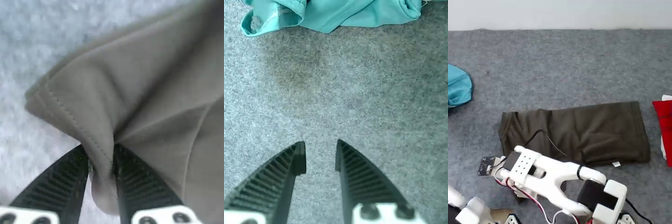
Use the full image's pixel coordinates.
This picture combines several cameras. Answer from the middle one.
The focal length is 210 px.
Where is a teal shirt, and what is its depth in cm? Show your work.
Pixel: (332, 11)
Edge pixels: (243, 18), (417, 18)
Size in pixels = 417 - 243 = 174 px
Actual size ~ 16.9 cm
Depth = focal length * actual size / size in pixels = 210 * 16.9 / 174 = 20.4 cm
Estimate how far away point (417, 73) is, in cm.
23.8
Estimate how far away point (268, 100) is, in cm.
27.6
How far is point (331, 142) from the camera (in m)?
0.265
